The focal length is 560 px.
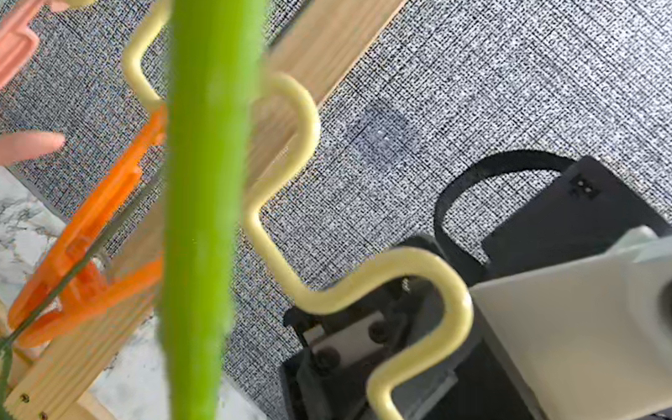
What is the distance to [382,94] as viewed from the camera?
2.246ft

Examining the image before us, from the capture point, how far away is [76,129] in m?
0.695

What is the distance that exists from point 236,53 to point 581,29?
2.258ft

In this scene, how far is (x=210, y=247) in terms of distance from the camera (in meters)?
0.054

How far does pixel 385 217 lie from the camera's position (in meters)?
0.732

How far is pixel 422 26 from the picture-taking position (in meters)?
0.660

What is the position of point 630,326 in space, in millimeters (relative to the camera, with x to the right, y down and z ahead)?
(73, 27, 181)

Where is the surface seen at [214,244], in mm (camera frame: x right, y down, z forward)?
(-12, 3, 55)

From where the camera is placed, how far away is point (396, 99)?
0.687 metres

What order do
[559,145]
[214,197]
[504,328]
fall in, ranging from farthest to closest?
[559,145], [504,328], [214,197]

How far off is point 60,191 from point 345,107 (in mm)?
400

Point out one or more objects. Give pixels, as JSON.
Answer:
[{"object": "orange clip", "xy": [67, 251]}]

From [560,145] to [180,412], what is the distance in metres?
0.688

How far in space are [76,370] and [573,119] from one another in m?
0.564

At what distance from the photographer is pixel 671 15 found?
2.164 feet

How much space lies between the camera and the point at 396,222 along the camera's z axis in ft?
2.406

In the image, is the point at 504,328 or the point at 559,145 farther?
the point at 559,145
